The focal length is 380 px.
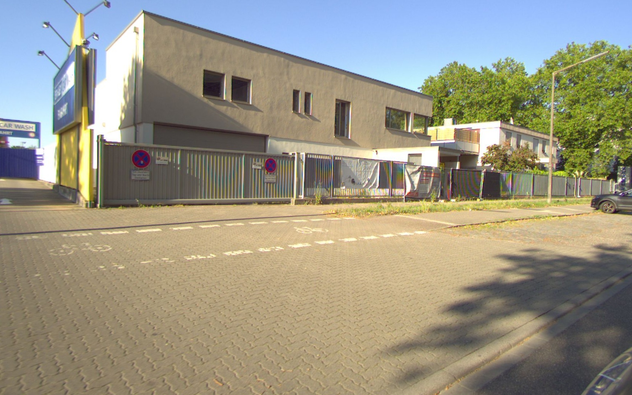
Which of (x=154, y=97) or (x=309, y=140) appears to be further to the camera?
(x=309, y=140)

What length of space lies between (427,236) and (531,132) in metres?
40.9

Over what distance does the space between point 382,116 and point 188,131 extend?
13.9 meters

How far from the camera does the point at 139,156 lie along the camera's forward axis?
1201cm

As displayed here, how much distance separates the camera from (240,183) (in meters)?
14.5

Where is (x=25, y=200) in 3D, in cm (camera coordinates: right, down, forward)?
(-935, 9, 1196)

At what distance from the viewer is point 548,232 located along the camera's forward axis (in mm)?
11009

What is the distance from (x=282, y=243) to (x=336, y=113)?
19.5 meters

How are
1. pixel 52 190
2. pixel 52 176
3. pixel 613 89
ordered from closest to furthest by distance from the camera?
pixel 52 190 < pixel 52 176 < pixel 613 89

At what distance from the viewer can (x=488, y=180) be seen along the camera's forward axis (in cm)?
2579

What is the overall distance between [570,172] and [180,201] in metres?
46.1

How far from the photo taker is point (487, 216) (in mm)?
13804

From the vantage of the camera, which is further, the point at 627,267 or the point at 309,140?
the point at 309,140

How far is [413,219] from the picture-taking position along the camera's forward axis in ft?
39.9

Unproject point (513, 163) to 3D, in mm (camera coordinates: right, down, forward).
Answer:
(18223, -3007, 35405)

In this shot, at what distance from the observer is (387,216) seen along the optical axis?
12601 mm

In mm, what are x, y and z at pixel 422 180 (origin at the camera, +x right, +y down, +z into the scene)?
(5917, -898, 21160)

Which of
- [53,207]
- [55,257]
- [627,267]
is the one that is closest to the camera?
[55,257]

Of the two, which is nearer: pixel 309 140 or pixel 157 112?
pixel 157 112

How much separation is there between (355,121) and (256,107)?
7506 millimetres

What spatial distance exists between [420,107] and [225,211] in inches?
852

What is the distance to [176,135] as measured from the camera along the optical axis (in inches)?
685

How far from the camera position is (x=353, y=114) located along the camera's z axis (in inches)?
962
